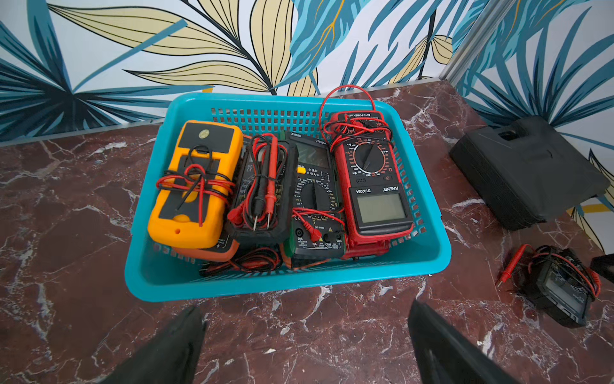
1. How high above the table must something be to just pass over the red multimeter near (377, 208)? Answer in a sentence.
Measured up from the table, the highest point of the red multimeter near (377, 208) is at 5.0in.
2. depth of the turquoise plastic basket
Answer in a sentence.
The turquoise plastic basket is at a depth of 8.6in.
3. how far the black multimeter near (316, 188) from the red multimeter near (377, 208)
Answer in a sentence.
The distance of the black multimeter near (316, 188) from the red multimeter near (377, 208) is about 3.4in.
